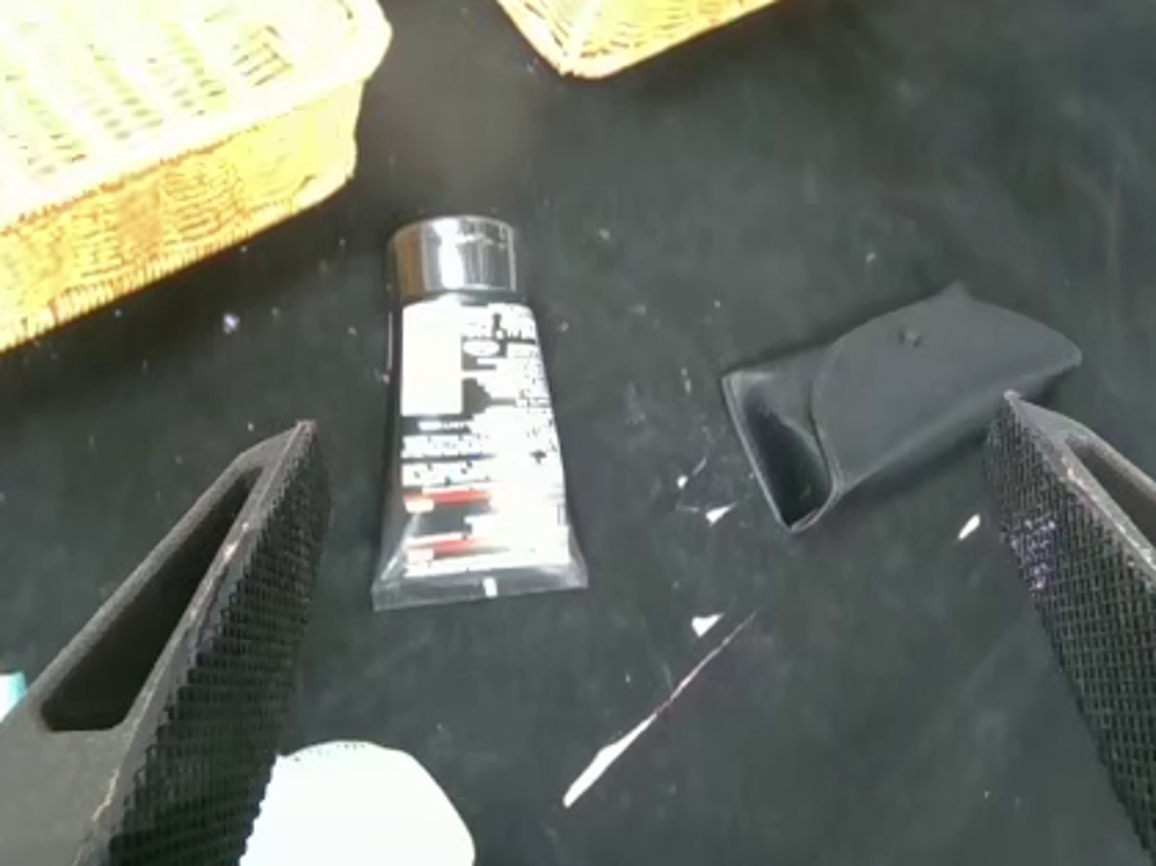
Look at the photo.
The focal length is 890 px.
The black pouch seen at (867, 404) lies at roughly 37 centimetres from the camera.
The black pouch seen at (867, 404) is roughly 7 centimetres across.
